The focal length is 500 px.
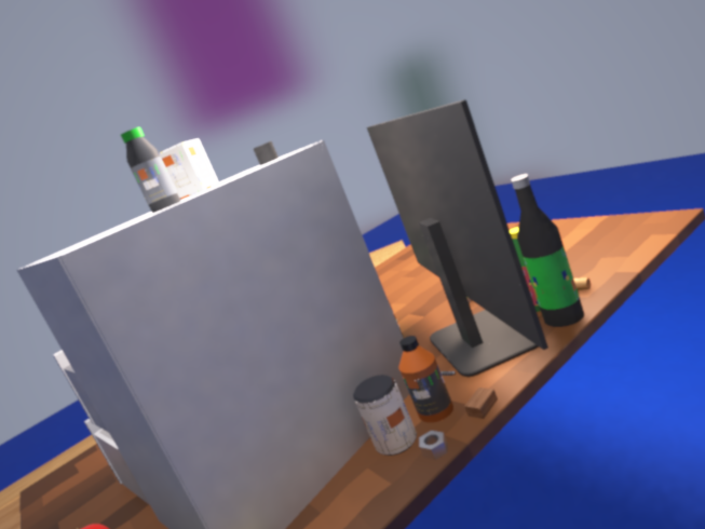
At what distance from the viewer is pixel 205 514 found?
67.9cm

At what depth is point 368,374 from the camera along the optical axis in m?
0.91

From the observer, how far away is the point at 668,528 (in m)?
1.51

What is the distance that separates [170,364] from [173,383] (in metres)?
0.03

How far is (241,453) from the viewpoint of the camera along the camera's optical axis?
0.72 metres

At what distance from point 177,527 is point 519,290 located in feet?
2.14

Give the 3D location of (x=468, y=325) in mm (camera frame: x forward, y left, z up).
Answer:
(1022, -230, -121)

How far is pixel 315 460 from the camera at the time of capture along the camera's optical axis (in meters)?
0.81

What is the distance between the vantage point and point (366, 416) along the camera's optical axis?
2.680 feet

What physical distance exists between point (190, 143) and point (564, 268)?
0.72m

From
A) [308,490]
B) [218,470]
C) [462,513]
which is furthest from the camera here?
[462,513]

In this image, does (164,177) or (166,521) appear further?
(166,521)

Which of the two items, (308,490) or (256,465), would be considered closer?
(256,465)

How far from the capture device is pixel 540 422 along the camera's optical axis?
2.09 meters

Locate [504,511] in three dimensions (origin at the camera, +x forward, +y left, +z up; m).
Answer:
(1.758, -0.512, -0.832)

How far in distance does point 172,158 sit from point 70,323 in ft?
1.01

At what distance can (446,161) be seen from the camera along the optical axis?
2.599ft
